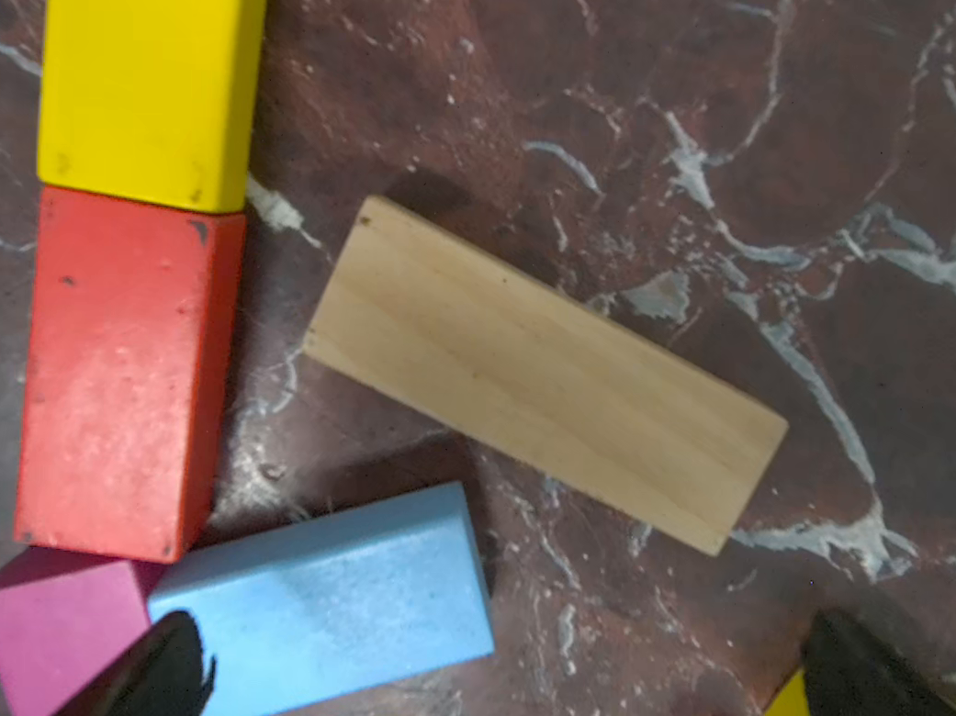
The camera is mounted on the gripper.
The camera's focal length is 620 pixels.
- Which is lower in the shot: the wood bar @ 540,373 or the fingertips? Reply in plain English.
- The fingertips are lower in the shot.
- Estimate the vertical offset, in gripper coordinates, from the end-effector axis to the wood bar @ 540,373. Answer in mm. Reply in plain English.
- The up/down move of the end effector in its own frame that lines it up with the wood bar @ 540,373 is 23mm up.
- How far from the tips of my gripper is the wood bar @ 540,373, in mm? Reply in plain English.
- The wood bar @ 540,373 is located 41mm from the end effector's fingertips.
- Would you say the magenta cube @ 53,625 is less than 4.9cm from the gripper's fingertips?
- No
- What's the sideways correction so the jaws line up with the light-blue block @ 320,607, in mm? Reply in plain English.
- The sideways correction needed to align the end effector with the light-blue block @ 320,607 is 35mm to the left.
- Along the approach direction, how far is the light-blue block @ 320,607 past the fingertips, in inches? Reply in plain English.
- Measured along the approach axis, the fingertips are short of the light-blue block @ 320,607 by 0.7in.
